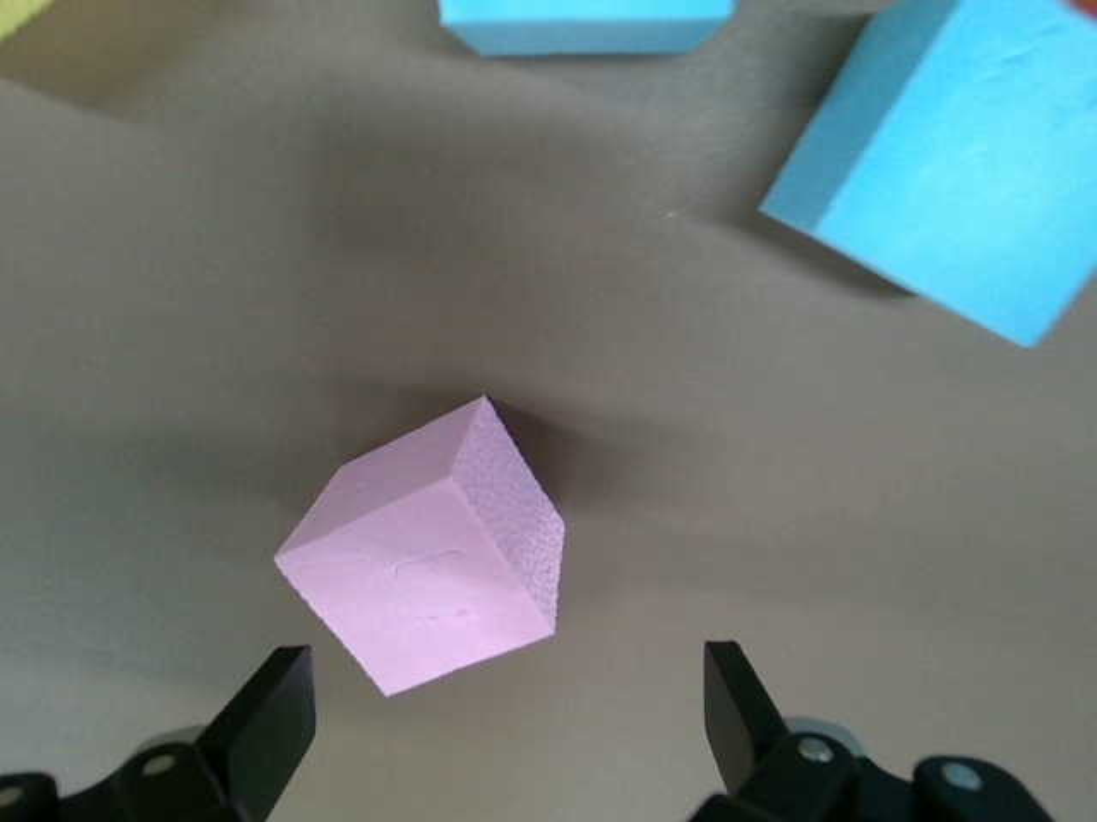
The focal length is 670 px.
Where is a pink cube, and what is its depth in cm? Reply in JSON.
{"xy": [424, 555], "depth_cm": 18.5}
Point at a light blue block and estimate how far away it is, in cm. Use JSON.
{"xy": [943, 166], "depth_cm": 14.1}
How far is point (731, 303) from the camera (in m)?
0.211
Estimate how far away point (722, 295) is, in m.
0.210
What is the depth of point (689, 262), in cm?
20.7
